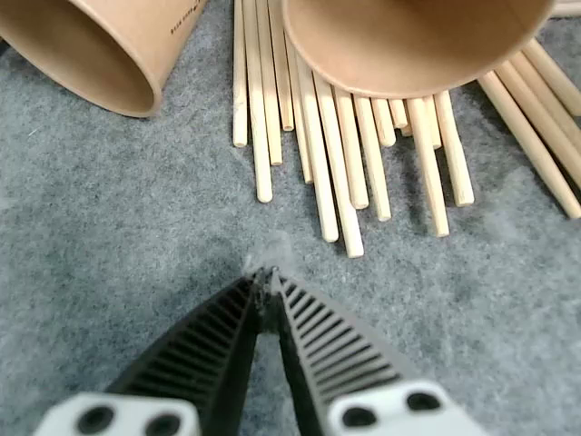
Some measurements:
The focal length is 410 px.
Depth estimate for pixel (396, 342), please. 13.1 centimetres or so.
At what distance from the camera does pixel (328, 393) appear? 8.0 centimetres or so.
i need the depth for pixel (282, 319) Roughly 10.4 centimetres from the viewpoint.
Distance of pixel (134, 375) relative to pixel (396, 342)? Roughly 8.0 centimetres in a straight line.
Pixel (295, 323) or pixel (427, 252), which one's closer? Pixel (295, 323) is closest.
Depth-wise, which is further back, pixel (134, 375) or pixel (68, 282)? Pixel (68, 282) is deeper.
